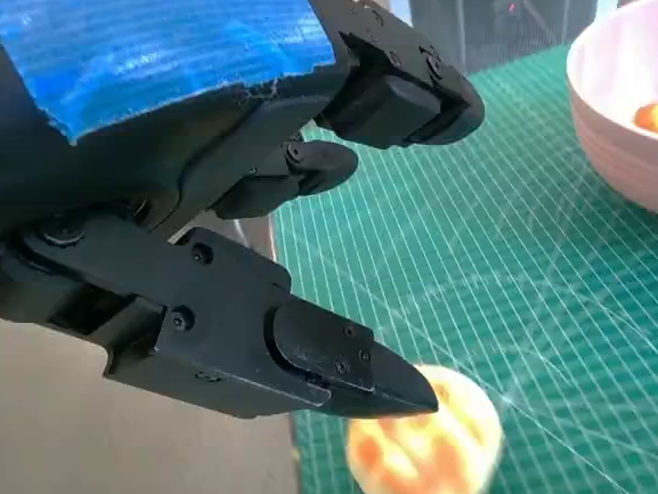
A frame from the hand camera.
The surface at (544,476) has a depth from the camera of 0.224 meters.
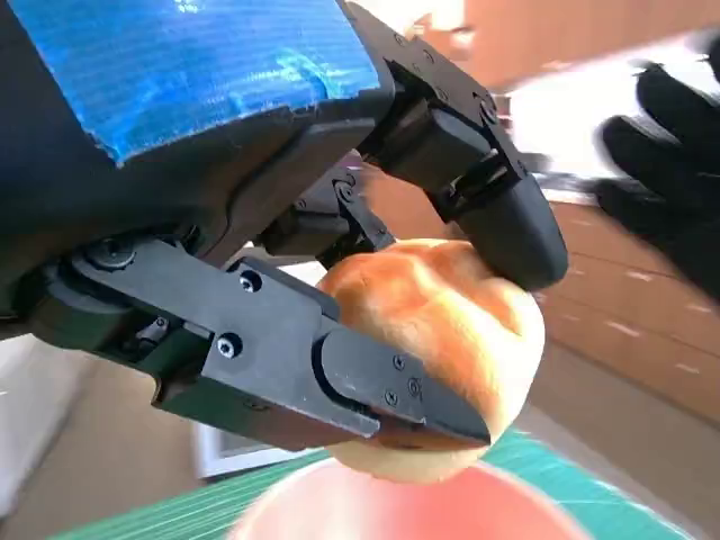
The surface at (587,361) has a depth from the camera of 2.234 meters.
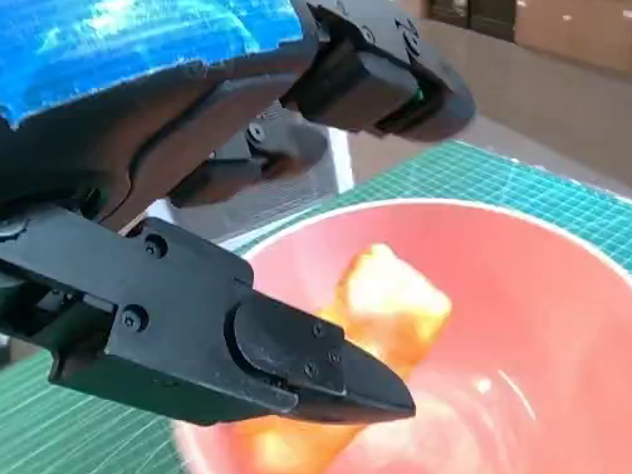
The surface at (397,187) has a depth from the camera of 0.477 meters.
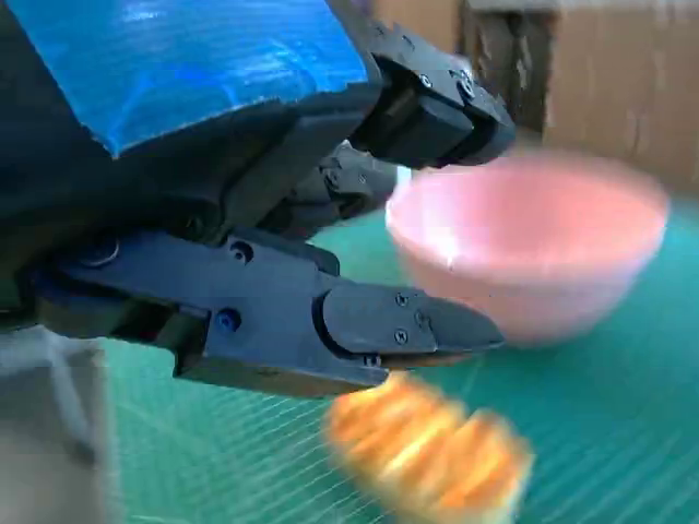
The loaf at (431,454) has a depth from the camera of 0.220 meters.
